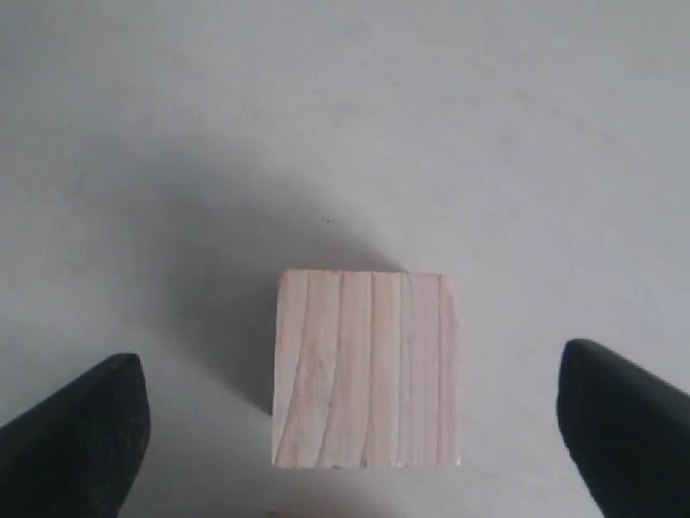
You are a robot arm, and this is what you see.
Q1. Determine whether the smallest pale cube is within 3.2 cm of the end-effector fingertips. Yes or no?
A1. no

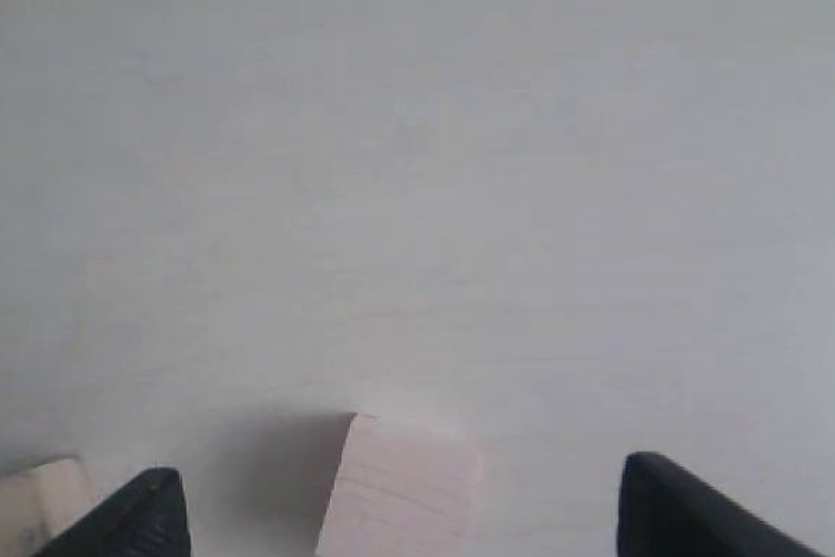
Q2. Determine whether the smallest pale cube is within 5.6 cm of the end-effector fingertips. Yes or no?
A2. no

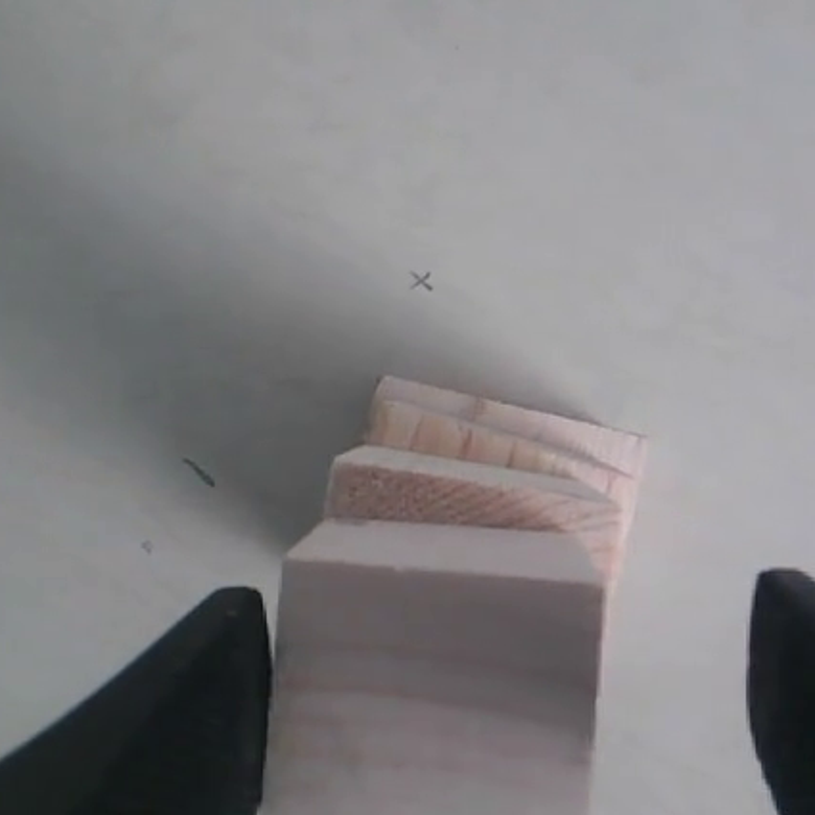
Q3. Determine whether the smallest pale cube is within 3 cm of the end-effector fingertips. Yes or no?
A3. yes

